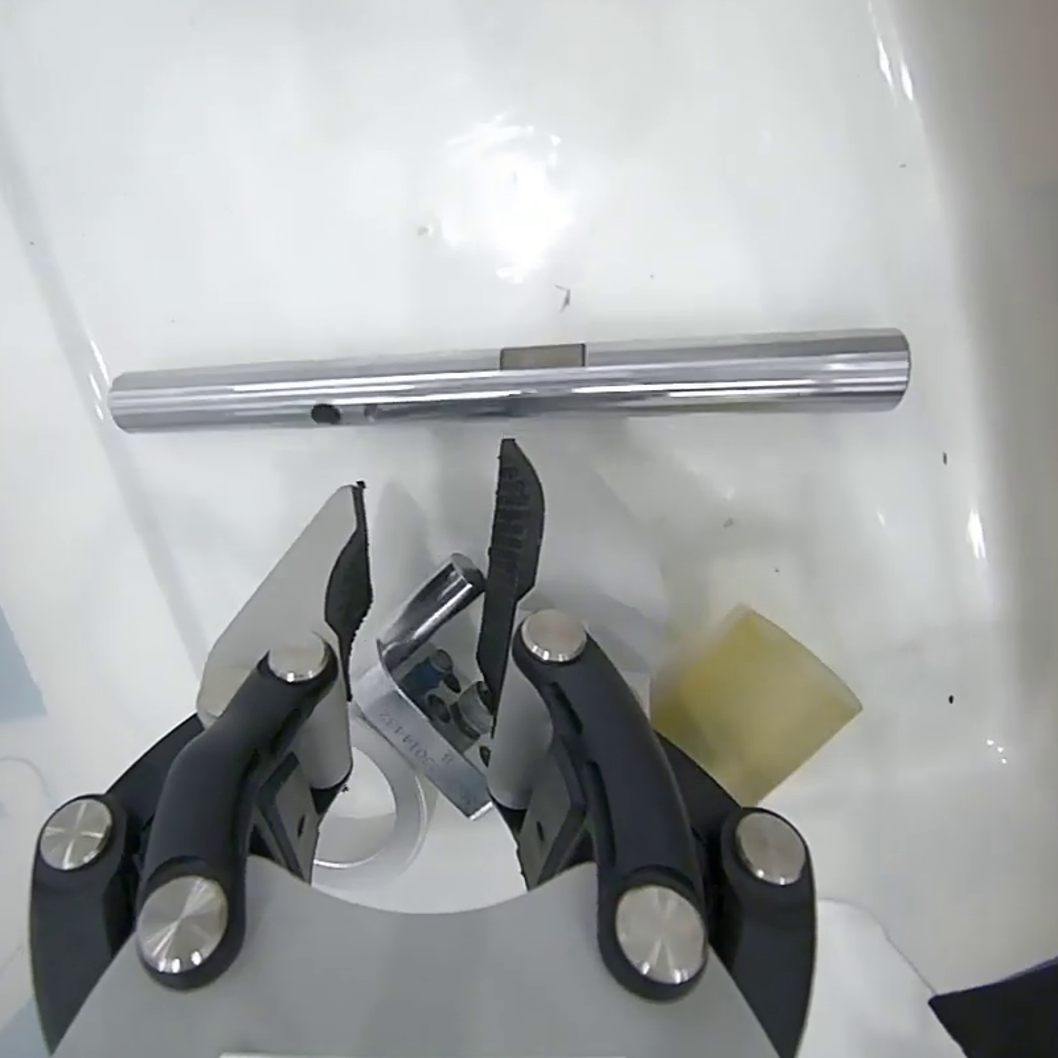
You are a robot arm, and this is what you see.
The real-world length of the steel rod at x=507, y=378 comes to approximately seventeen centimetres.
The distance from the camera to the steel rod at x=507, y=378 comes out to thirteen centimetres.
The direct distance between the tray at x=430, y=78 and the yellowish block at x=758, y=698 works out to fourteen centimetres.
